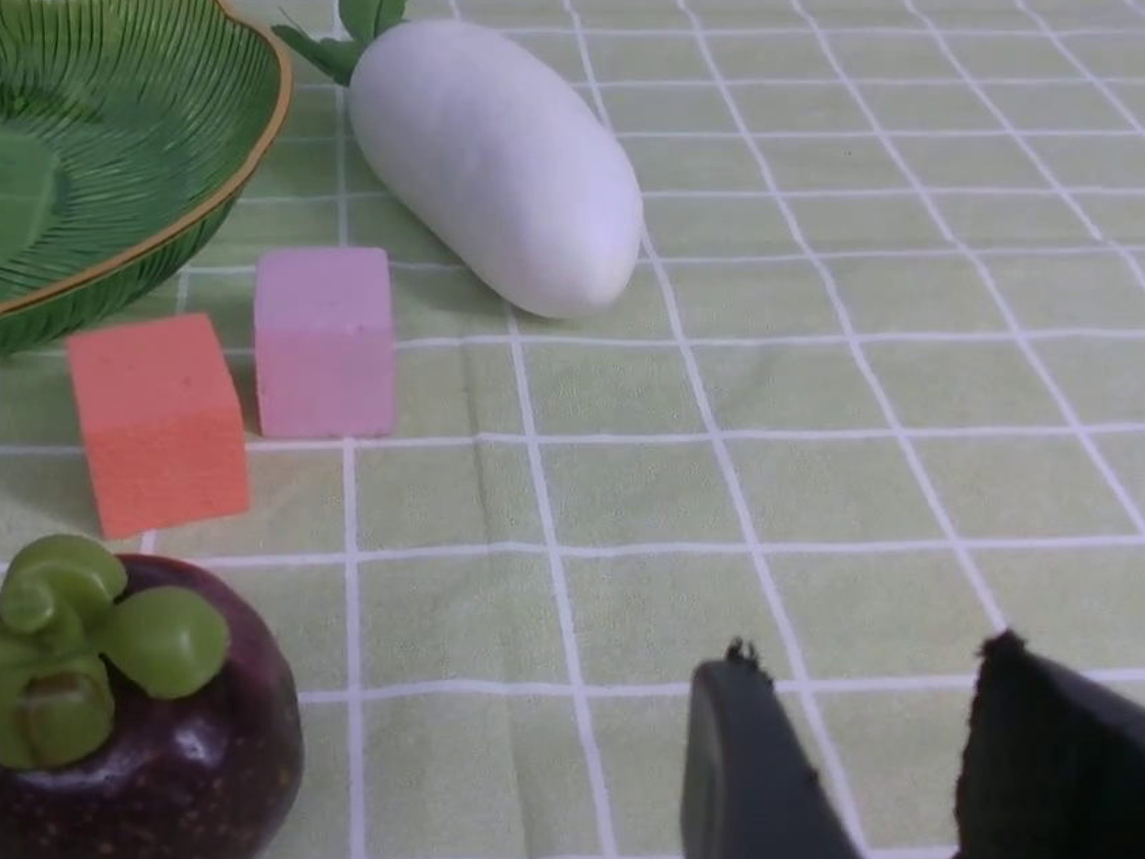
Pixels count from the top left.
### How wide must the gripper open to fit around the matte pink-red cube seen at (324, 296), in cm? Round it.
3 cm

